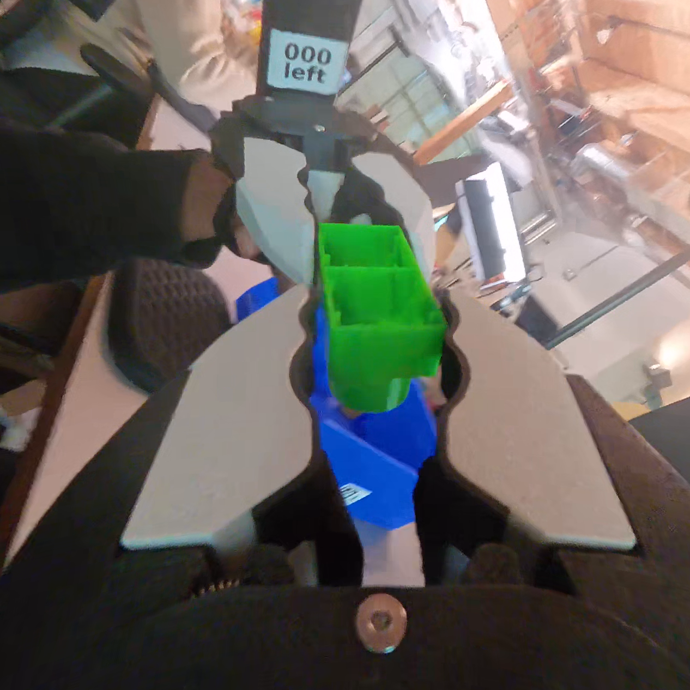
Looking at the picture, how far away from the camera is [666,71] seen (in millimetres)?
3580

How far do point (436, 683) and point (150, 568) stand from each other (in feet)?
0.13

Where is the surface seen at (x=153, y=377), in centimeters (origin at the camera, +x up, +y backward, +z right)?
(-2.3, -35.8, -14.6)

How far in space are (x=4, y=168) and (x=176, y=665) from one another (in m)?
0.32

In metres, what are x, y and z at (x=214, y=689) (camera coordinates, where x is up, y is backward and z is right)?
(-0.035, -0.048, -0.013)

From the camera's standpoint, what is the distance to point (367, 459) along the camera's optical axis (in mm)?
409

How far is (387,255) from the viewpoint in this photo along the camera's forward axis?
15.4 cm

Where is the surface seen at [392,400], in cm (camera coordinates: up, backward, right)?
(-1.6, -13.4, 1.5)

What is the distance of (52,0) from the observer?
0.78 metres

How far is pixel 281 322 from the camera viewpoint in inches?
4.31

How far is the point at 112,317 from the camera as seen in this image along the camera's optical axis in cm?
37.5

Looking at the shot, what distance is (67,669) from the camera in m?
0.05

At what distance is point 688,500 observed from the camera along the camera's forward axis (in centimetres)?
6.5

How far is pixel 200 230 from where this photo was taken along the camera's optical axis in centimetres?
28.9
